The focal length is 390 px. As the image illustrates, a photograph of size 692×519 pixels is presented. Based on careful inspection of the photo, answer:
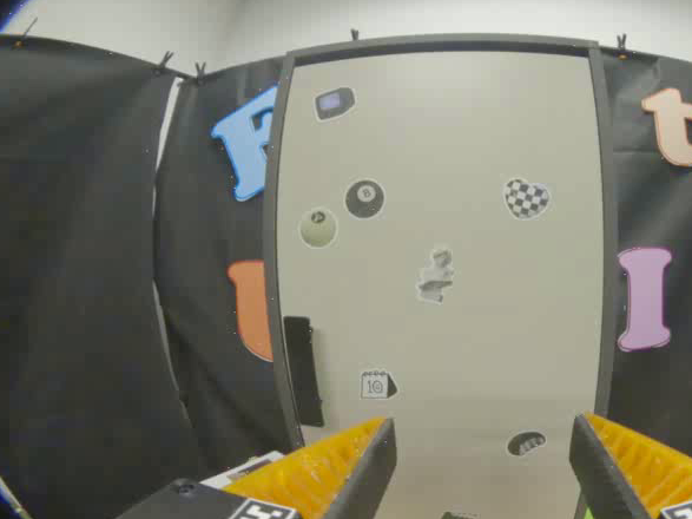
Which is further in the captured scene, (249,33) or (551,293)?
(249,33)

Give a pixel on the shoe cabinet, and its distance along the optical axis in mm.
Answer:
(439, 303), 385 mm

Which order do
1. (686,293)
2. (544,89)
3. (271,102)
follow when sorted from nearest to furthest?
(544,89), (686,293), (271,102)

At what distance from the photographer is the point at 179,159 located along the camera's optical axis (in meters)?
1.232

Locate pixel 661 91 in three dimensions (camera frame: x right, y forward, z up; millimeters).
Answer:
(872, 763, 624)

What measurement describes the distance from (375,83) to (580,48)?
0.244 m

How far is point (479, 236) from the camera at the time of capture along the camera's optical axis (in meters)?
0.370

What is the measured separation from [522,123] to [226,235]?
95.9 cm

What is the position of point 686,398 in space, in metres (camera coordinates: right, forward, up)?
(0.998, 0.758, -0.494)

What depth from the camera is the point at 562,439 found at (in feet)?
1.124

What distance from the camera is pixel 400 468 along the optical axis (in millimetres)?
413

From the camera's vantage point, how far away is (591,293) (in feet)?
1.083

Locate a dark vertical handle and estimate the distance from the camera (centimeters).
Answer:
[301, 369], 43.6 centimeters

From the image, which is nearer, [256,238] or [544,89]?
[544,89]

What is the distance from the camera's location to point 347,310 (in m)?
0.420

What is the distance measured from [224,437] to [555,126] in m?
1.344

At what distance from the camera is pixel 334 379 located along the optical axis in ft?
1.409

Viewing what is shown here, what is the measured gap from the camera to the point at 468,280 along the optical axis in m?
0.374

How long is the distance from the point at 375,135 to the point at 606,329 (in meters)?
0.347
